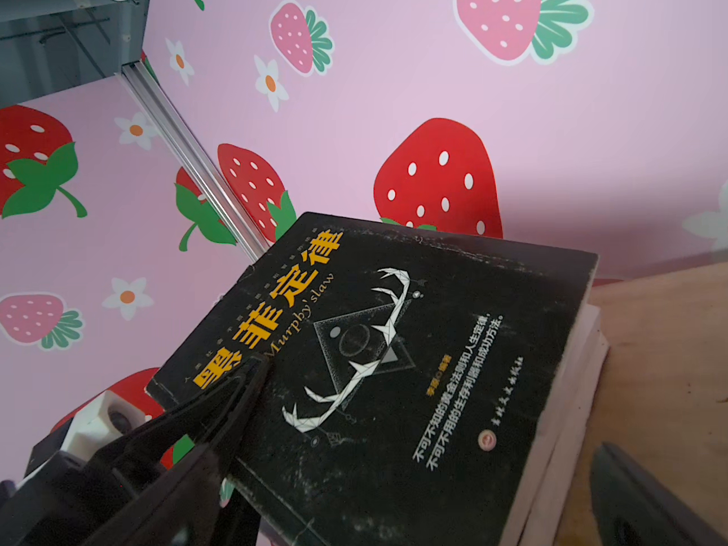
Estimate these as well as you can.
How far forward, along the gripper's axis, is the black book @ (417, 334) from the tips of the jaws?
Around 2.7 in to go.

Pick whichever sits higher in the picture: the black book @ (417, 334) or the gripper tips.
In the picture, the black book @ (417, 334) appears higher than the gripper tips.

